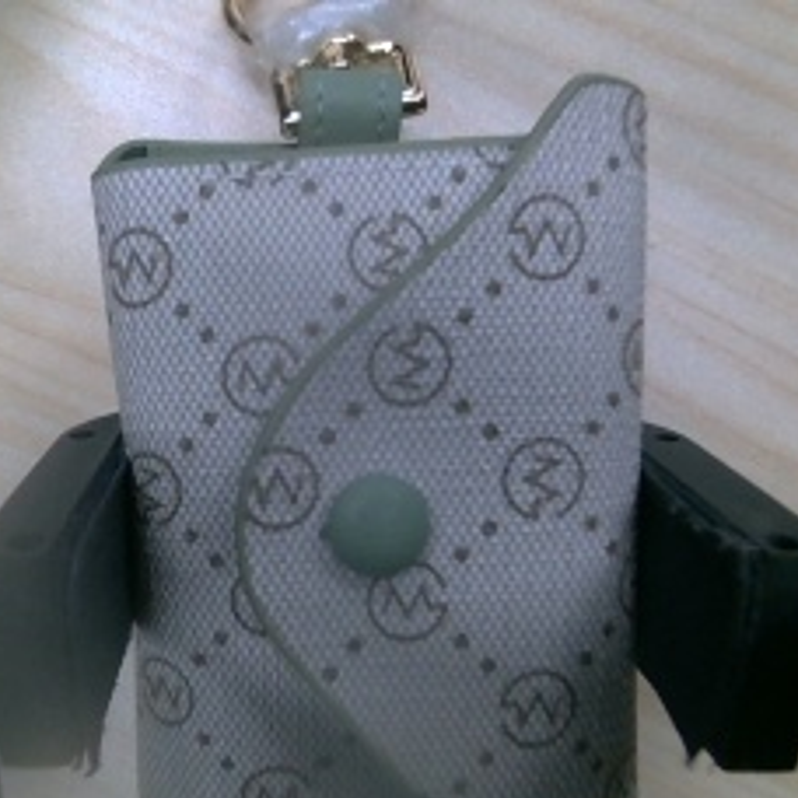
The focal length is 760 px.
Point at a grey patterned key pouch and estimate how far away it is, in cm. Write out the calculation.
Location: (376, 295)
Opposite edges: (131, 458), (635, 458)
Size in pixels = 635 − 131 = 504 px
Physical size ≈ 5.3 cm
Depth = focal length × physical size ÷ size in pixels = 760 × 5.3 ÷ 504 = 8.0 cm
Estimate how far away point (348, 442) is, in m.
0.077
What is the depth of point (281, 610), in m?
0.080
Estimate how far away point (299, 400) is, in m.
0.077
